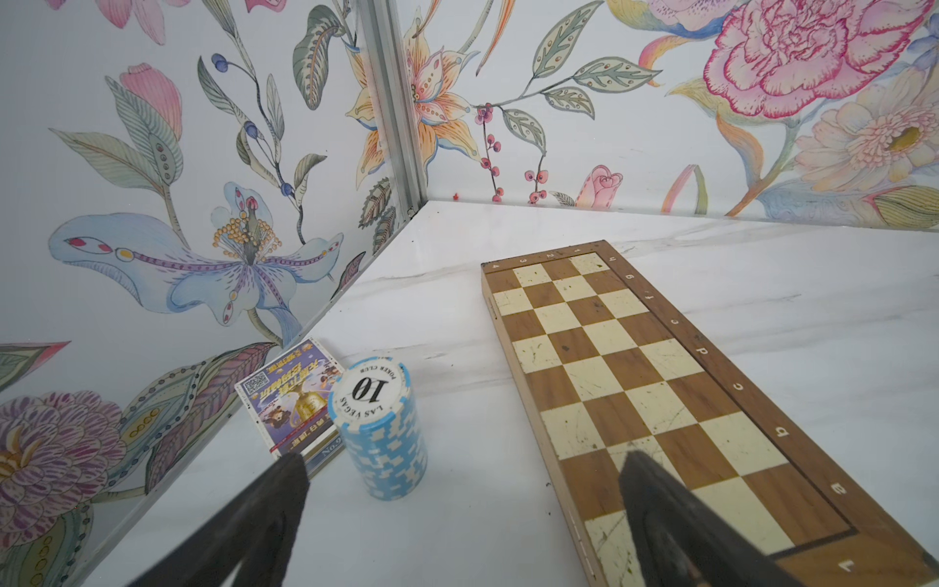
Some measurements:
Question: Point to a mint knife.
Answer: I can't answer that: there isn't a mint knife in the photo.

Question: Find a small card box. Give the pixel, then the depth in millimetres.
Answer: (290, 401), 214 mm

